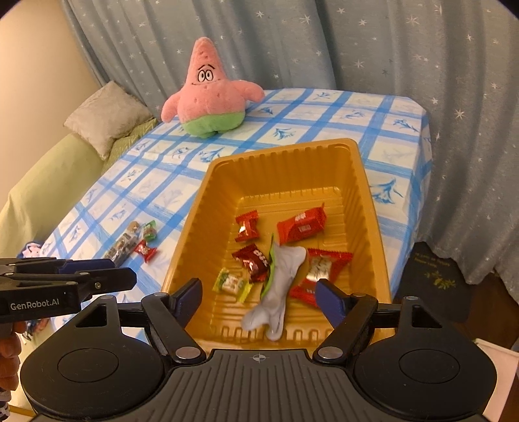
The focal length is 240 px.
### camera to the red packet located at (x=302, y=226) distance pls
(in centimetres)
28.3

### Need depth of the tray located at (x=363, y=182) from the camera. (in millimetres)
247

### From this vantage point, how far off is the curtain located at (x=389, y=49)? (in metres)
0.450

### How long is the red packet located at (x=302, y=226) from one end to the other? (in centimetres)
6.3

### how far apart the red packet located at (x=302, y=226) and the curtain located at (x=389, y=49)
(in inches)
22.8

